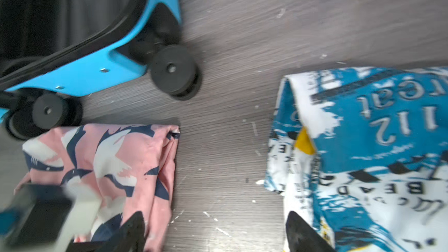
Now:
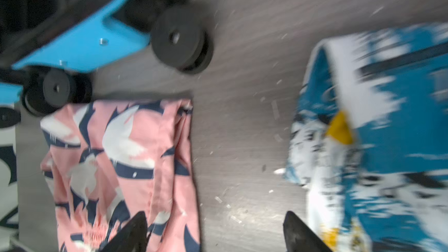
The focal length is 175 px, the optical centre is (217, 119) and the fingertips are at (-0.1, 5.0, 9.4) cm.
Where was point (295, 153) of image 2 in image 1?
[272, 164]
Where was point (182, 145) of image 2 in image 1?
[167, 166]
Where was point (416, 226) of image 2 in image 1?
[363, 215]
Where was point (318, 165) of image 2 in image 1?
[290, 172]
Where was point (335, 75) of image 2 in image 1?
[296, 101]
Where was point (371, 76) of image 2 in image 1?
[318, 102]
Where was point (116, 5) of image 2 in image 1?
[123, 42]
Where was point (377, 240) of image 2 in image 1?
[338, 230]
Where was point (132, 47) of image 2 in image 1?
[129, 75]
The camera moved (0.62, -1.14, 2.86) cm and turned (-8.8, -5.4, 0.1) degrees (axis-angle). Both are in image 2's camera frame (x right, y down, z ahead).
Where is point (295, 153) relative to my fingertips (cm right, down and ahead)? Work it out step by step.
Same point in image 1: (272, 164)
Lens distortion: small
Corrected for the turn = (272, 164) rotated by (8.8, 5.4, -0.1) degrees = (289, 137)
Parallax in y = 137 - 153 = -16 px
Pixels from centre = 137 - 119 = 18 px
Depth = (focal length * move down - pixels from centre * move ahead) / parallax = (175 * (-1.14) - 18 * 2.86) / (-16) = (-199.5 - 51.48) / (-16) = -250.98 / (-16) = 15.7 cm
Right of the camera = (x - centre x) * depth / focal length = (295 - 217) * 15.7 / 175 = 7.0 cm
Down from the camera = (y - centre y) * depth / focal length = (153 - 119) * 15.7 / 175 = 3.1 cm
Offset = (right, down, depth) - fingertips = (7.0, 3.1, 15.7) - (-0.1, 5.0, 9.4) = (7.1, -1.9, 6.3) cm
Would the fingertips close on that exact spot? no
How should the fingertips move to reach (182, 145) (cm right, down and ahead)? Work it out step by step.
Same point in image 1: (167, 166)
Lens distortion: small, but non-square pixels can throw off triangulation
Depth by eye ≈ 21.7 cm
Right of the camera = (x - centre x) * depth / focal length = (182 - 217) * 21.7 / 175 = -4.3 cm
Down from the camera = (y - centre y) * depth / focal length = (145 - 119) * 21.7 / 175 = 3.2 cm
Offset = (right, down, depth) - fingertips = (-4.3, 3.2, 21.7) - (-0.1, 5.0, 9.4) = (-4.2, -1.8, 12.3) cm
Would the fingertips close on that exact spot? no
